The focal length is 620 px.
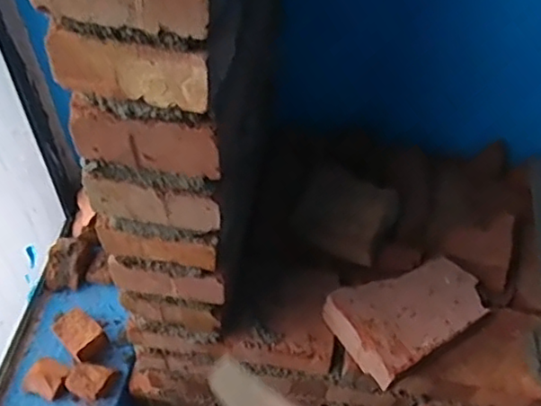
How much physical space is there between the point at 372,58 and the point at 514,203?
0.813 feet

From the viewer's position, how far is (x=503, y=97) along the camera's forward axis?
0.77 meters

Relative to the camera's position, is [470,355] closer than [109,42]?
No

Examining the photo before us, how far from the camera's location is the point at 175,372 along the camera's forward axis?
745 mm

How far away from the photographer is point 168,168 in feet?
1.45

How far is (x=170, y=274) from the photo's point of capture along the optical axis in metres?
0.56

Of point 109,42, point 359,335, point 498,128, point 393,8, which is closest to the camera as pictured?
point 109,42

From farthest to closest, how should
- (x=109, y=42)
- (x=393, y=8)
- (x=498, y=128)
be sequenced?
(x=498, y=128), (x=393, y=8), (x=109, y=42)

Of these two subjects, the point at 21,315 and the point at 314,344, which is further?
the point at 21,315

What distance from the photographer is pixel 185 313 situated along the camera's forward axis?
2.037 feet

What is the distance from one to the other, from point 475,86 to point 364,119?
140 mm

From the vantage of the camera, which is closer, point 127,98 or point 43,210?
point 127,98

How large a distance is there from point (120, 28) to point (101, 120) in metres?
0.08

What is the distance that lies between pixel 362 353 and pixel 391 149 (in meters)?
0.28

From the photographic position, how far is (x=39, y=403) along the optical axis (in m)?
0.80

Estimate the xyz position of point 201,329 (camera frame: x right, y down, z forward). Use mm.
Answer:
(-71, 131, 639)

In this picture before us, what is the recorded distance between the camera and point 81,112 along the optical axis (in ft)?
1.36

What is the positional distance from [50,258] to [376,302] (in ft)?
1.62

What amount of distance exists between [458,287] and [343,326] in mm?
131

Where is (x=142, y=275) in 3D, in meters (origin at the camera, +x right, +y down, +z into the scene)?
(-0.118, 0.067, 0.569)

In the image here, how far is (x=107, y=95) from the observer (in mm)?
396

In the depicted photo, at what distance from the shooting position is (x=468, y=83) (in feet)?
2.52

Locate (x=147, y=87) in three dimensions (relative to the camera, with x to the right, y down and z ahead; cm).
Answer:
(-7.6, -7.2, 38.8)
